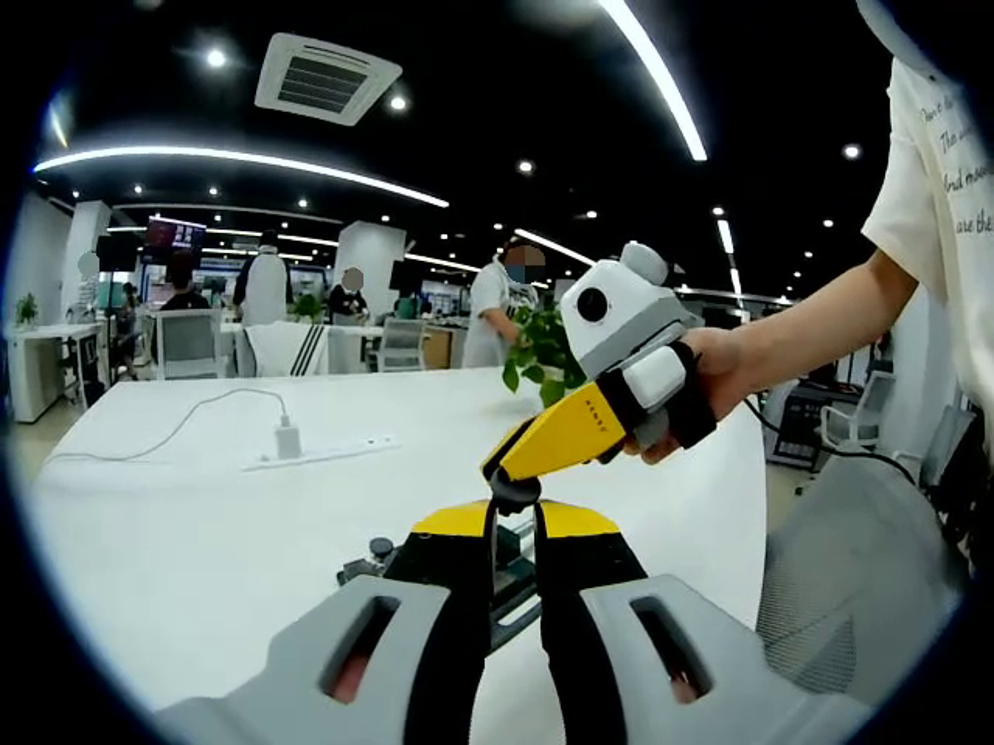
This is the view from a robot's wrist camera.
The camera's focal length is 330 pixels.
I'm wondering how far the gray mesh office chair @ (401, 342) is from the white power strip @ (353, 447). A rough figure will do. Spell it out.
Two hundred eighty-three centimetres
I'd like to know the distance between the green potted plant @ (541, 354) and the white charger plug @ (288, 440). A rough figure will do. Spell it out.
Fifty-eight centimetres
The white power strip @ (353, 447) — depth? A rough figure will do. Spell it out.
Fifty centimetres
